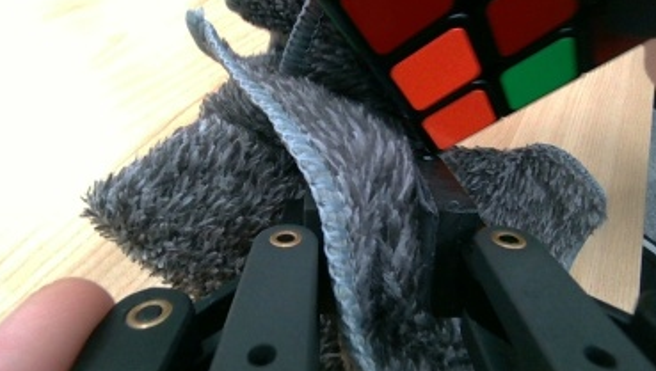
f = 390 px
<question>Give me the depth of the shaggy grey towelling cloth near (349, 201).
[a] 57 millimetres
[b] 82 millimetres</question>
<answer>[b]</answer>
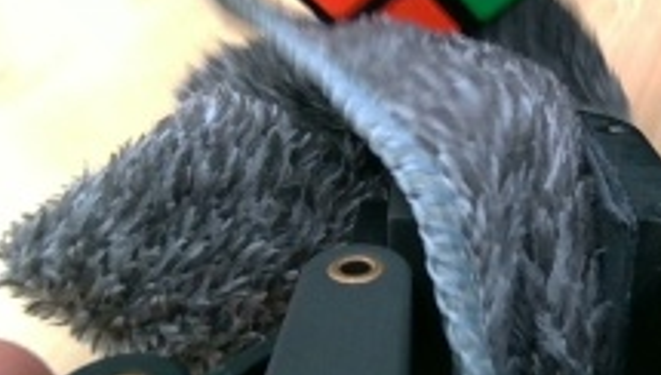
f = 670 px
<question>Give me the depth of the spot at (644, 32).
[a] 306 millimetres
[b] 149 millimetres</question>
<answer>[a]</answer>
